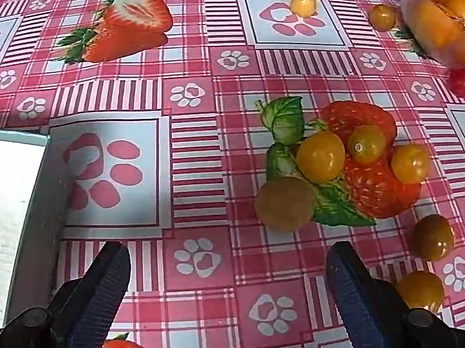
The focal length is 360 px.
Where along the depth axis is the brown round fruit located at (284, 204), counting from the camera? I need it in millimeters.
Maybe 145 millimeters.
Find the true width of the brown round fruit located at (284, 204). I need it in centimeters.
I'd estimate 2.6 centimeters.
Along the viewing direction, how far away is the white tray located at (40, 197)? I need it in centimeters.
Around 12.3 centimeters.
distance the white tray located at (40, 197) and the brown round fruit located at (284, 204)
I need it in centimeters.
Just about 9.9 centimeters.
